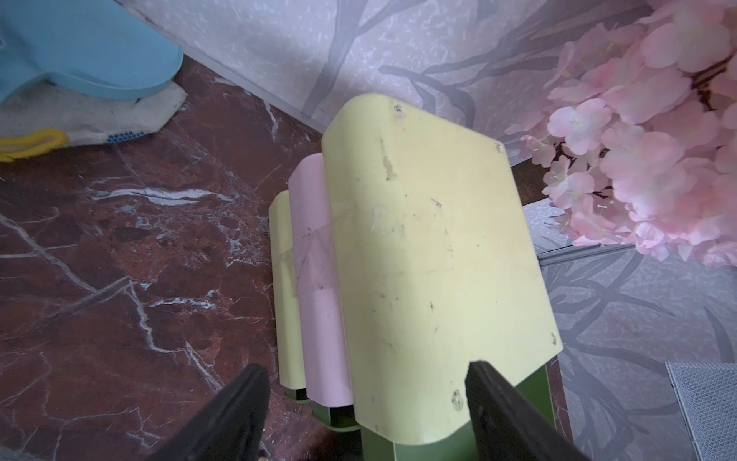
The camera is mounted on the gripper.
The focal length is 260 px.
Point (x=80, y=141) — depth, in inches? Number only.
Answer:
9.8
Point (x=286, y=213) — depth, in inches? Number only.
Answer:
10.8
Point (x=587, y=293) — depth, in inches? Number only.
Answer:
28.5
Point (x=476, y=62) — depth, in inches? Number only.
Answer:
14.1
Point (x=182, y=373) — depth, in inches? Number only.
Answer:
9.8
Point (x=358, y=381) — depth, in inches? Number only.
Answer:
6.0
